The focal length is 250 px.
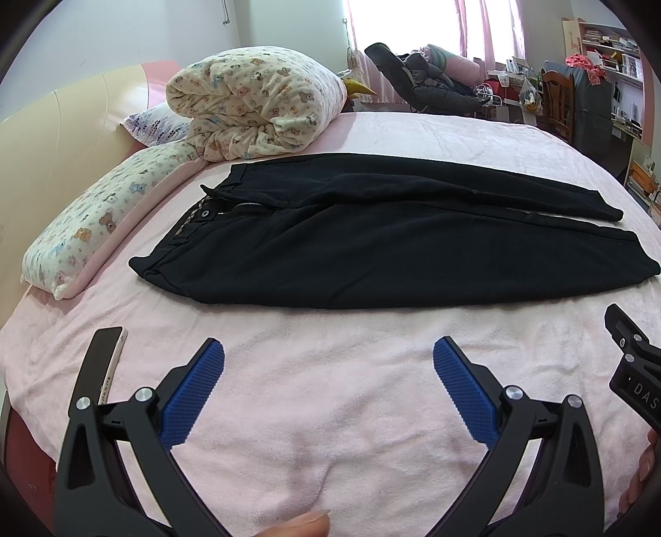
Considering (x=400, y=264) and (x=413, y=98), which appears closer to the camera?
(x=400, y=264)

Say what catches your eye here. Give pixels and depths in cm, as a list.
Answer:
- rolled blanket (252, 103): 60.6 cm

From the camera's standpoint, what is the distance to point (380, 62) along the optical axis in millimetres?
1358

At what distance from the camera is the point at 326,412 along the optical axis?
6.07 inches

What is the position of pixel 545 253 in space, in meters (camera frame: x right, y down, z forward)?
(0.267, -0.020, 0.229)

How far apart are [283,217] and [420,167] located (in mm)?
248

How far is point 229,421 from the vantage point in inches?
6.05

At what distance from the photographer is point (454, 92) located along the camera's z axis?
3.863ft

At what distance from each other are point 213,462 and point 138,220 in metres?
0.52

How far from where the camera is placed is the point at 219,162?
0.64 m

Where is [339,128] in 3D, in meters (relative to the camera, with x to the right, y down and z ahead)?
(0.032, -0.455, 0.726)

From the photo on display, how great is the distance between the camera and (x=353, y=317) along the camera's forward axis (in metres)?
0.21

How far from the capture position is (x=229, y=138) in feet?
2.06

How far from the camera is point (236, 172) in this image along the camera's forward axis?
1.659 feet

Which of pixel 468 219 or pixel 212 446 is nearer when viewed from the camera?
pixel 212 446

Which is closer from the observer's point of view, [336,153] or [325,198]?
[325,198]

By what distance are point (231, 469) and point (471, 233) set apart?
0.34 metres

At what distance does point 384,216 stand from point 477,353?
20.8cm
